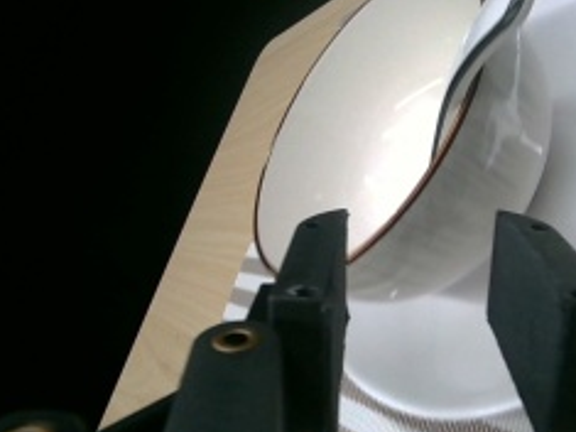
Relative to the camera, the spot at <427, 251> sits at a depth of 13.6 centimeters.
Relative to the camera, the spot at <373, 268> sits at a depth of 13.9 centimeters.
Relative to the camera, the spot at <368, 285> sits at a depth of 14.6 centimeters.
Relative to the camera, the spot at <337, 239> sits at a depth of 9.4 centimeters.
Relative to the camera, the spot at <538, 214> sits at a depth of 16.8 centimeters.
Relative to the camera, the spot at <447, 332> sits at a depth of 18.1 centimeters.
